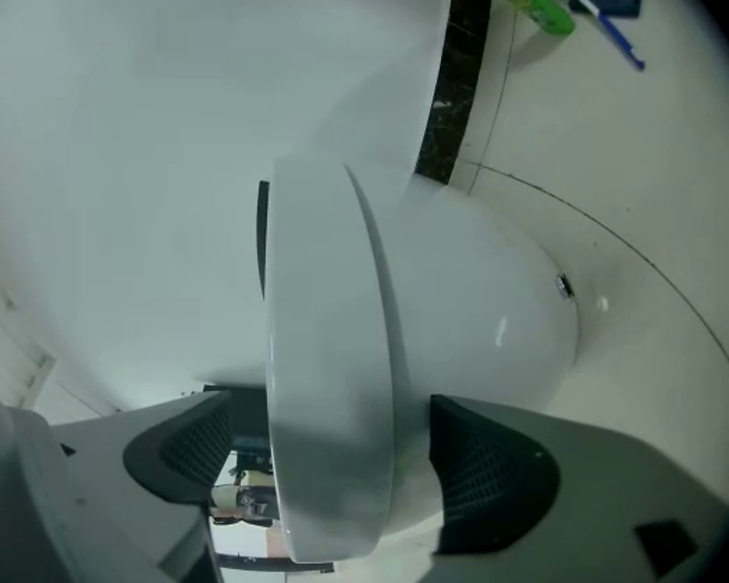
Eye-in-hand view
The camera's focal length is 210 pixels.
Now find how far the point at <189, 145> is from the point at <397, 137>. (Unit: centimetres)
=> 55.5
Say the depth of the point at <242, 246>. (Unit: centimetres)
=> 60.0
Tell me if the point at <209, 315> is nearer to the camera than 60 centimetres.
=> No
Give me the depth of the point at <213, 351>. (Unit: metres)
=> 0.896
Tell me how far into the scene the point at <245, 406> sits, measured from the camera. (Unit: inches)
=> 42.6
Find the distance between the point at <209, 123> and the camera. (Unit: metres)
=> 0.352
